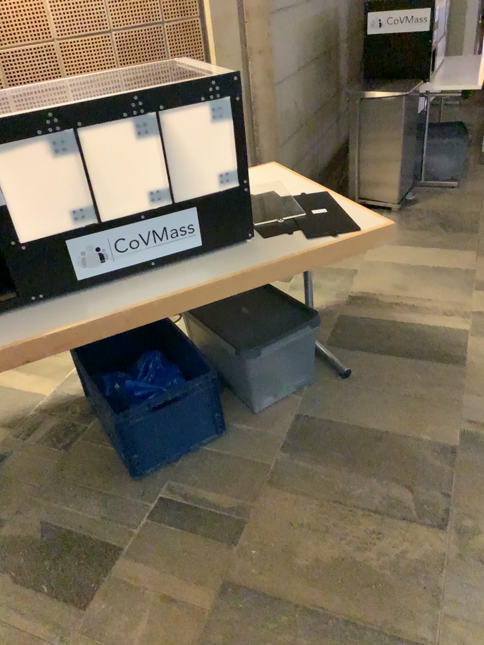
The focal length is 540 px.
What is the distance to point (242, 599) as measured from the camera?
1525mm

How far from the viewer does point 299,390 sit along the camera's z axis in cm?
224

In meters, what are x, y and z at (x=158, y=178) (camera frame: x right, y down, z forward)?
(-0.24, -0.40, 1.56)

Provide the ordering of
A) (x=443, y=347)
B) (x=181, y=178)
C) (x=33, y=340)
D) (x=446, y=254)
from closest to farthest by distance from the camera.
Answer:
(x=33, y=340) < (x=181, y=178) < (x=443, y=347) < (x=446, y=254)

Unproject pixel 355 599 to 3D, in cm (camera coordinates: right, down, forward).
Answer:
(32, 79, 148)

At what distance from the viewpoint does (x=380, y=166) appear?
364 cm

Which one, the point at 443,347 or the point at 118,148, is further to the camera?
the point at 443,347

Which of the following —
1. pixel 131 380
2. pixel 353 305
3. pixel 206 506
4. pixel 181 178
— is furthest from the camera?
pixel 353 305

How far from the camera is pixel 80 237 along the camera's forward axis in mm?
1539

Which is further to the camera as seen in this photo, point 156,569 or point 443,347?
point 443,347

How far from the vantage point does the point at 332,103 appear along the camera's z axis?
4.79 meters

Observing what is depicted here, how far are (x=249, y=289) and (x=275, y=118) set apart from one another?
1.72m

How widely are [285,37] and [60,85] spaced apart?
2.21m

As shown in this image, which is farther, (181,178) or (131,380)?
(131,380)

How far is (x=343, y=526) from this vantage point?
168 cm

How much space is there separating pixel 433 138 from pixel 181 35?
2273 mm

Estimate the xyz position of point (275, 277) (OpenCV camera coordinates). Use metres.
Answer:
(0.11, -0.12, 1.71)

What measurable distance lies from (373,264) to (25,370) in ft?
6.40

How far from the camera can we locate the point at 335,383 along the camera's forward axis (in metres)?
2.27

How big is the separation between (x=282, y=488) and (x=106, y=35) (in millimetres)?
2051

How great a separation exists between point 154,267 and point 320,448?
894 mm

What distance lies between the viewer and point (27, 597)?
1.60m

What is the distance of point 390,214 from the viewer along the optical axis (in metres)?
3.62
